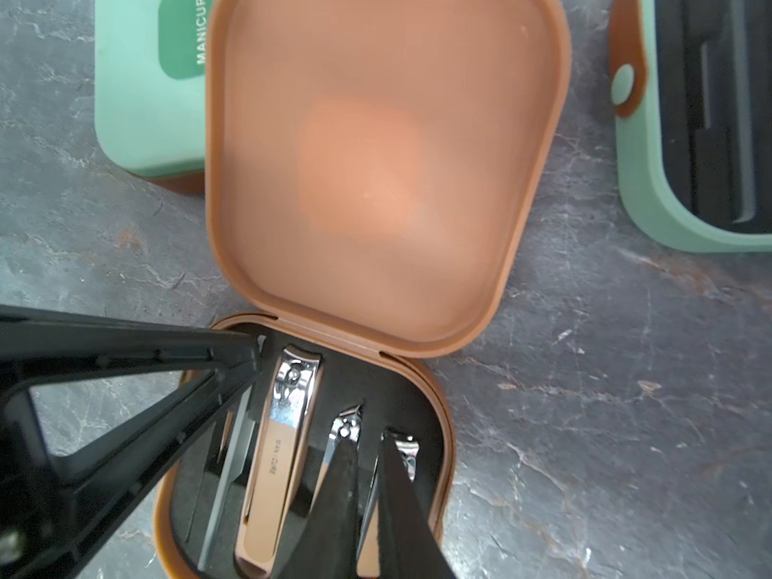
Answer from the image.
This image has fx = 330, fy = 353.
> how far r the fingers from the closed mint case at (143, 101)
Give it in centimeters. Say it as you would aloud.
sixteen centimetres
